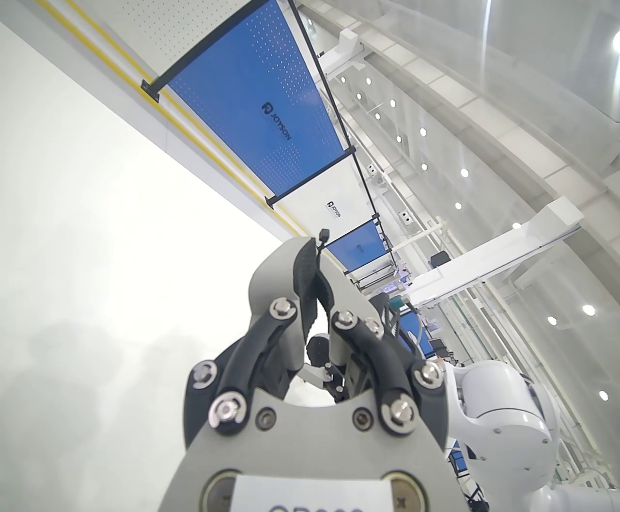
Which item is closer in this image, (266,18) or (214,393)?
(214,393)

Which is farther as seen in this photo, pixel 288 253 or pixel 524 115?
pixel 524 115

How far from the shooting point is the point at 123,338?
18.7 cm

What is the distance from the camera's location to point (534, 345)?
4.677 metres

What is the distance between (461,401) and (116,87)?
7.047 feet

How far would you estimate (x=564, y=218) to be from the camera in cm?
330.0

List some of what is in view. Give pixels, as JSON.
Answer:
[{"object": "thin black zip tie", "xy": [324, 236]}]

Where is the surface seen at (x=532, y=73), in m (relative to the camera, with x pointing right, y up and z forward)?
(3.597, 3.024, 3.390)

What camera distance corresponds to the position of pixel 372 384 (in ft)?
0.231

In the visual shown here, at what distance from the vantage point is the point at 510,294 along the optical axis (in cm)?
524.9

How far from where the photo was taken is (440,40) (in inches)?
179.55

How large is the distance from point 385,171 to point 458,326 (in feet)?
14.972

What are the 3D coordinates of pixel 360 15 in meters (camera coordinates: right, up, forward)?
(1.112, 5.979, 5.357)

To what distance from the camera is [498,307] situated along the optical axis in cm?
527.1

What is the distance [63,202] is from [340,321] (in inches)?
10.28

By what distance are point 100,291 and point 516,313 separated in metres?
6.931

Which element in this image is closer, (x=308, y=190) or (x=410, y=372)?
(x=410, y=372)

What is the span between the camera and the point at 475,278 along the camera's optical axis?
4296mm
